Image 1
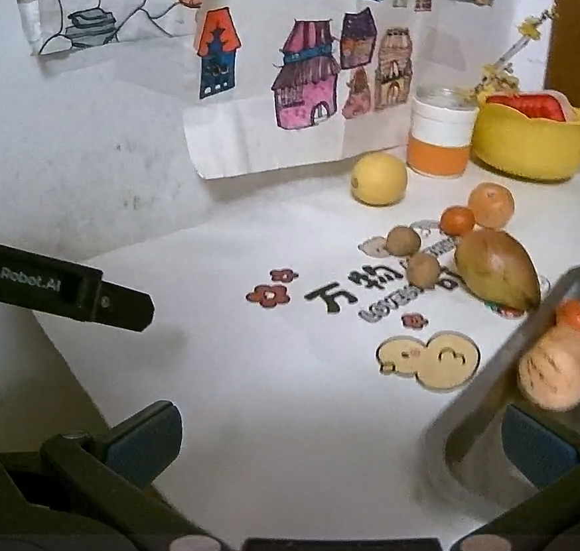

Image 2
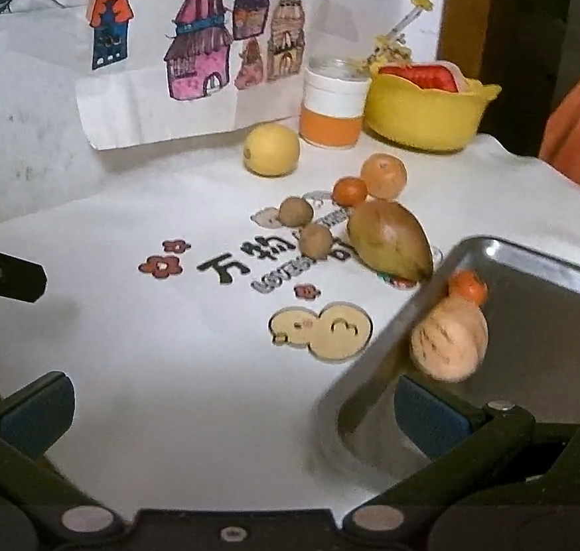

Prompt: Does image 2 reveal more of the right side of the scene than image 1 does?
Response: Yes.

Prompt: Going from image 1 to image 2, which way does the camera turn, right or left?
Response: Right.

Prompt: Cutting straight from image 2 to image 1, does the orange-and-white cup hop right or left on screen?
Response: Right.

